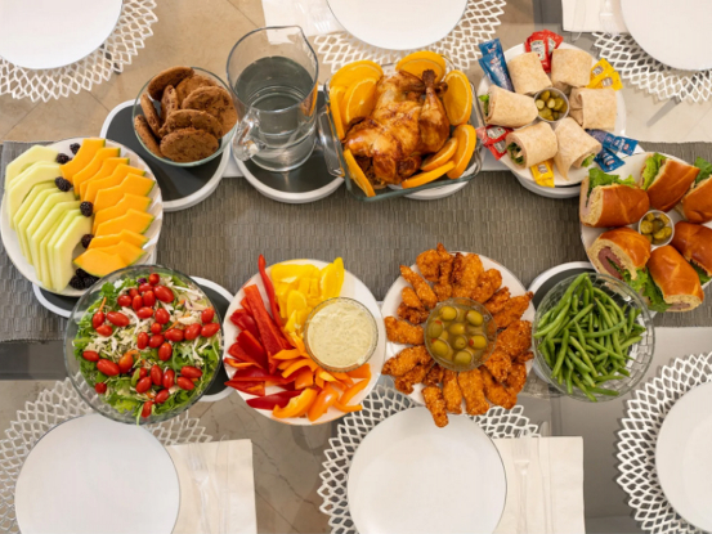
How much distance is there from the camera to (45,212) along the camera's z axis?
120 centimetres

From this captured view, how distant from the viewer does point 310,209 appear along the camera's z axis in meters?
1.40

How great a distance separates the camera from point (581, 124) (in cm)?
132

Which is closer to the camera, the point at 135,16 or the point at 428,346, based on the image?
the point at 428,346

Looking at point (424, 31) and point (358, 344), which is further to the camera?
point (424, 31)

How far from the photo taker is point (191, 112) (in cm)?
115

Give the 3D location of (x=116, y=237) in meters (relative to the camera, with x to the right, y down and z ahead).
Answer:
(-0.54, -0.07, 1.21)

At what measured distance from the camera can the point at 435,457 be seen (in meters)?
1.34

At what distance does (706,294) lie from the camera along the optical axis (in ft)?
4.53

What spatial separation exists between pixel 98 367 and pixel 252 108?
25.3 inches

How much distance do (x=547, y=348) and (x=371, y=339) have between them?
0.42 m

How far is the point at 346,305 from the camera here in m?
1.22

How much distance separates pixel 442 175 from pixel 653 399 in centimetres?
86

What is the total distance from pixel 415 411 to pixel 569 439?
1.42ft

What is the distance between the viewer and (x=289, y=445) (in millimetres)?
1425

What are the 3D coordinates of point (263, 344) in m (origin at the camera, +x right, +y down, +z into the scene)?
(-0.21, 0.18, 1.21)

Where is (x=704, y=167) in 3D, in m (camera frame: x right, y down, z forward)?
(0.86, -0.24, 1.30)

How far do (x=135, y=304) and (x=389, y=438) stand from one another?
0.68m

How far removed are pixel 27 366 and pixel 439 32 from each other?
4.69ft

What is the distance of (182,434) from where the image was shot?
1.38 metres

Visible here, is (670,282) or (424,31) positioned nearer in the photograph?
(670,282)
